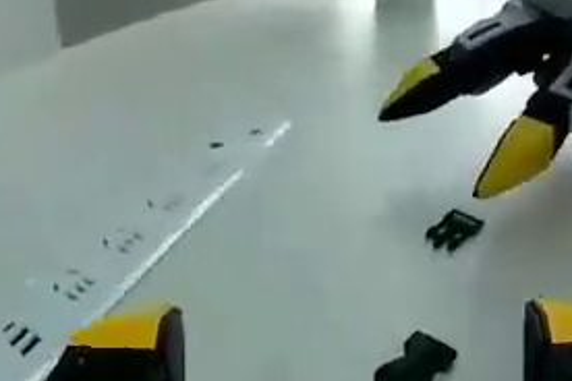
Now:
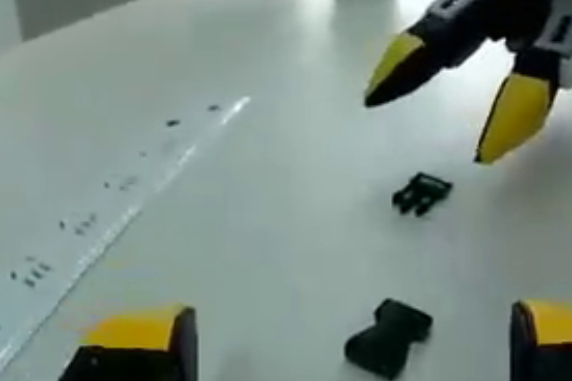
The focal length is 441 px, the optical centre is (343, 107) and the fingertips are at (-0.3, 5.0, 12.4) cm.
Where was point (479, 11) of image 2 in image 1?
[505, 46]
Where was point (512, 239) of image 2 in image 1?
[535, 275]
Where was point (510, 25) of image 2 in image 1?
[536, 62]
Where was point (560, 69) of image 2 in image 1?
[571, 114]
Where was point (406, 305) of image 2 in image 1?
[434, 338]
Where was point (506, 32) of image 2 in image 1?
[533, 67]
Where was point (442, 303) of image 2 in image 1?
[468, 337]
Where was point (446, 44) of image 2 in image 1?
[468, 73]
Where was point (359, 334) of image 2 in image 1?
[389, 363]
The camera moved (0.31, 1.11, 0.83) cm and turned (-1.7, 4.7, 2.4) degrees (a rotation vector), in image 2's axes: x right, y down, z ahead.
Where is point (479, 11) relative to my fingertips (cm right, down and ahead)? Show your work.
In image 1: (505, 46)
Lens distortion: too large to triangulate
Depth ≈ 25.5 cm
Right of the camera ≈ 8.3 cm
Down from the camera ≈ -5.8 cm
Offset = (right, down, depth) − fingertips = (8.3, -5.8, 25.5) − (-0.3, 5.0, 12.4) = (8.6, -10.8, 13.1) cm
Would closing now pinch that exact spot? no
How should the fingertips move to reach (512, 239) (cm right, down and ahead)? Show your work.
In image 1: (535, 275)
Lens distortion: too large to triangulate
Depth ≈ 18.1 cm
Right of the camera ≈ 7.6 cm
Down from the camera ≈ 5.9 cm
Offset = (right, down, depth) − fingertips = (7.6, 5.9, 18.1) − (-0.3, 5.0, 12.4) = (7.9, 0.9, 5.7) cm
Would closing now pinch that exact spot? no
